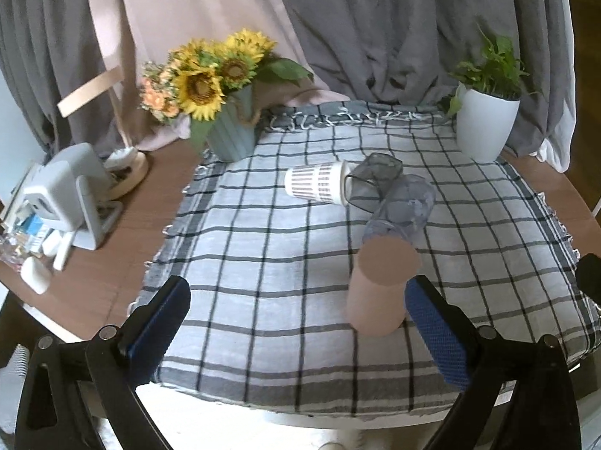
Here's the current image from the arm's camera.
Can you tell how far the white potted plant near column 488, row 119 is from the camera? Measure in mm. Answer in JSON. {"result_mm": 383}
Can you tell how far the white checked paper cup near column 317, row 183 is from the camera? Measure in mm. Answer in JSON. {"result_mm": 393}
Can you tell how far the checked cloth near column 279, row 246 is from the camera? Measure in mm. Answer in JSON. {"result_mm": 376}
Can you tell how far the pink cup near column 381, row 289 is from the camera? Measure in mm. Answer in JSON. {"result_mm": 203}
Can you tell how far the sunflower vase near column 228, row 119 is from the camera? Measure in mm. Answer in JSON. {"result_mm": 481}
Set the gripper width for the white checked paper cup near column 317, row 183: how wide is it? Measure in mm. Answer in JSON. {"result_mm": 58}
